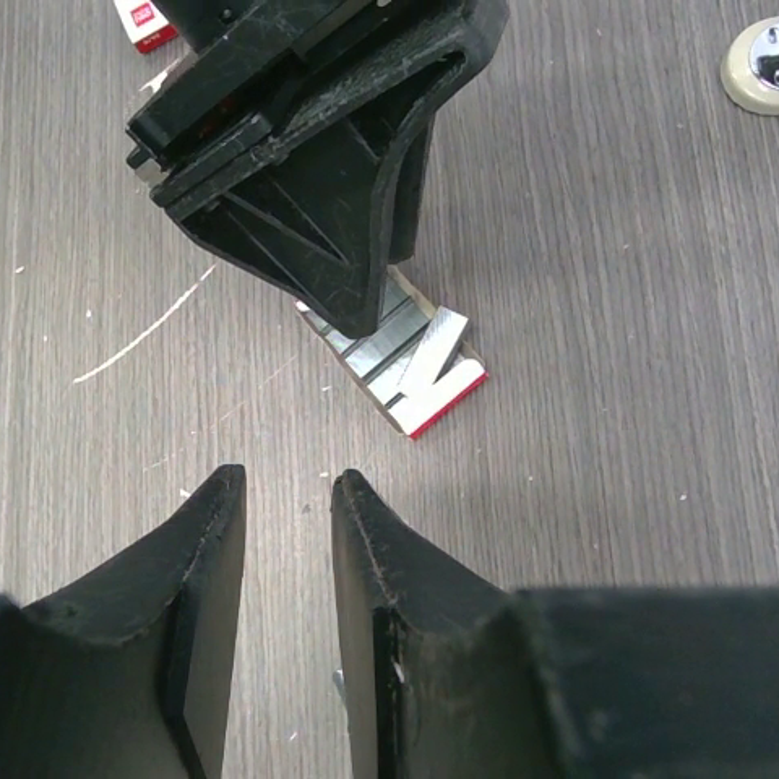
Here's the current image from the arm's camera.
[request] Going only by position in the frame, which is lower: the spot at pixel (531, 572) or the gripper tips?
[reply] The spot at pixel (531, 572)
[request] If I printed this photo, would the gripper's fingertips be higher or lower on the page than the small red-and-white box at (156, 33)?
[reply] Lower
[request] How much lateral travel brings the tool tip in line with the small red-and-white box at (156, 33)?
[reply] Left by 61 mm
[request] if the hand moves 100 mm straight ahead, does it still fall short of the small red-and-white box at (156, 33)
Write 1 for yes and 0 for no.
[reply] 1
